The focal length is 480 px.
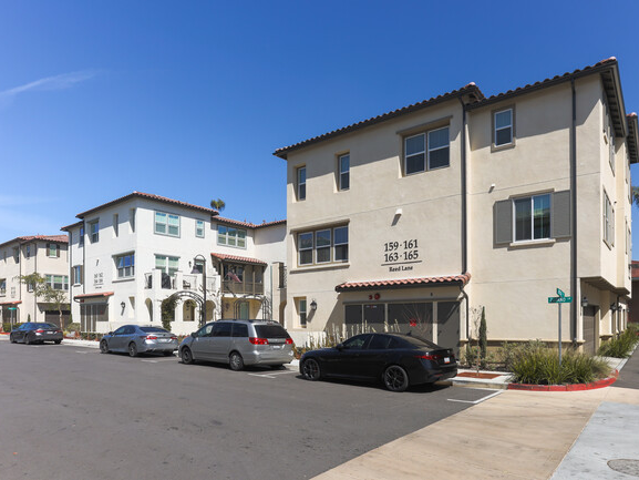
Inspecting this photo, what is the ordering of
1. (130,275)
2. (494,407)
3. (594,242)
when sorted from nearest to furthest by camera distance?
(494,407) < (594,242) < (130,275)

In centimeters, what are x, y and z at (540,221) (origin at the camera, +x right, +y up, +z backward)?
(712, 61, -1544)

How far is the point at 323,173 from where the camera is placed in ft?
69.5

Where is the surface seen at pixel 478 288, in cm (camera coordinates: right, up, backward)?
(548, -167, -1654)

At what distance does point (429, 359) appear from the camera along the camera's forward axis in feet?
37.5

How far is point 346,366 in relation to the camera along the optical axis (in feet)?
42.3

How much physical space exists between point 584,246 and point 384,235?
701 cm

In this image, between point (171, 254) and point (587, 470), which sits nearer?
point (587, 470)

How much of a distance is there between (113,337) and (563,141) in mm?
20327

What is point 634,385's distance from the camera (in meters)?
12.5

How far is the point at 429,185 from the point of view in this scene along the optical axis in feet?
58.4

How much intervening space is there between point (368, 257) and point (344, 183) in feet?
11.5

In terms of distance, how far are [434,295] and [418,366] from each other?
5915 millimetres

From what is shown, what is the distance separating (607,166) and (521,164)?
10.1 ft

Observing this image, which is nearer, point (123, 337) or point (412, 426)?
point (412, 426)

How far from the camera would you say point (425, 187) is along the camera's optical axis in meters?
17.9

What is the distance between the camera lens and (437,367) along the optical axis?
1154 centimetres

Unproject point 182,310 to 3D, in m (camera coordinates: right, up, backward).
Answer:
(-9.63, -4.97, -34.20)

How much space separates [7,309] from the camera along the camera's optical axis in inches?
2020

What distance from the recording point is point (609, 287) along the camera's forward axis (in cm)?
1822

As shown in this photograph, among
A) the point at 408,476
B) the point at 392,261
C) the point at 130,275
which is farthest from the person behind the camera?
the point at 130,275

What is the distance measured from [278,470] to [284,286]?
22128 mm
